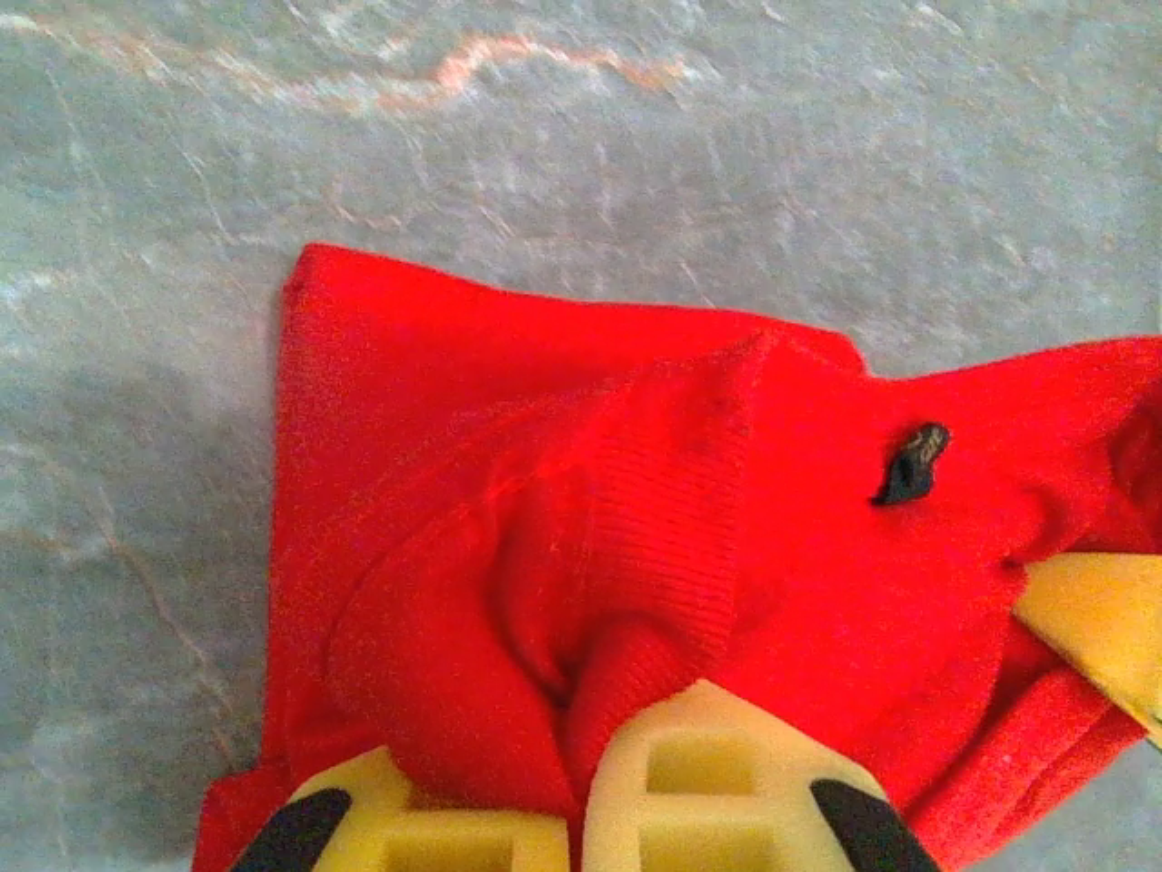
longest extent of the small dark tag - 17 mm.
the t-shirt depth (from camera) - 78 mm.
